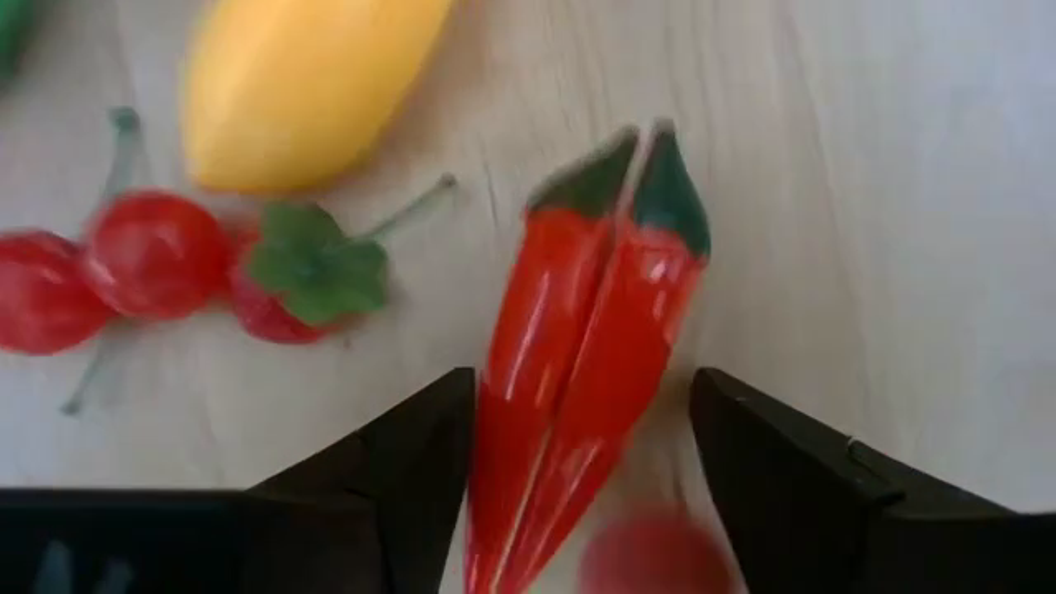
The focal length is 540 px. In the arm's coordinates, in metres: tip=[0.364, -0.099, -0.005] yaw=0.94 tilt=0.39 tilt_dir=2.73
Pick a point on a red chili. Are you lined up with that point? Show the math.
Red chili: at (588, 357)
Going straight down, the gripper lands at: (582, 395)
Error right in the picture ~ 0.001 m
Error up in the picture ~ 0.011 m
Picture right, in the arm's axes = (cos(yaw), sin(yaw)) = (cos(0.94), sin(0.94)) = (0.590, 0.808)
Picture up, in the arm's axes = (-sin(yaw), cos(yaw)) = (-0.808, 0.590)
Move = error right * picture right + error up * picture up = 0.001 * (0.590, 0.808) + 0.011 * (-0.808, 0.590) = (-0.008, 0.007) m
Goal = tip + move = (0.364, -0.099) + (-0.008, 0.007) = (0.356, -0.092) m
Distance to move = sqrt((-0.008)**2 + 0.007**2) = 0.011 m
Lined up (within 0.02 m)? 0.011 < 0.02, so yes
